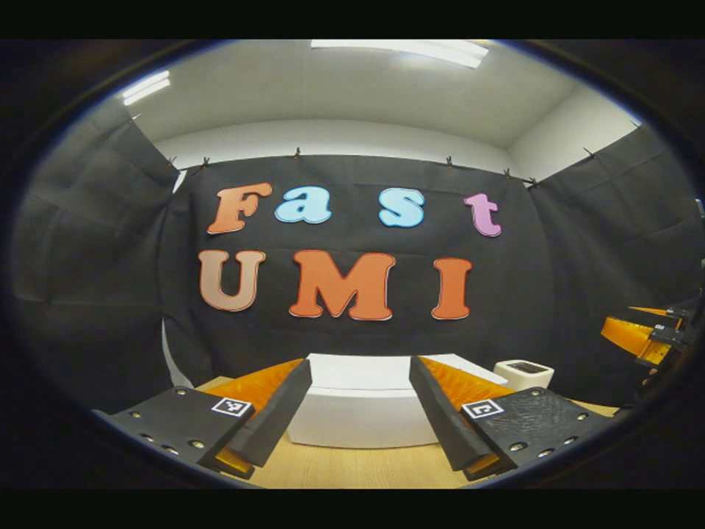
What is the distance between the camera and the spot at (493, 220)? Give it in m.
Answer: Around 1.021 meters.
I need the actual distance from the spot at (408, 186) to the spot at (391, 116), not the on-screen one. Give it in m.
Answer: It's about 1.274 meters.
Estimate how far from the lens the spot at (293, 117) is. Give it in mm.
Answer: That's 1696 millimeters.
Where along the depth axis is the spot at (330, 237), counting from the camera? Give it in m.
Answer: The spot at (330, 237) sits about 0.951 meters away.
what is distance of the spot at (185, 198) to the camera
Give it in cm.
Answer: Looks like 104.3 centimeters.
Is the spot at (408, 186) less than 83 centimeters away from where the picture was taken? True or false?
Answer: false
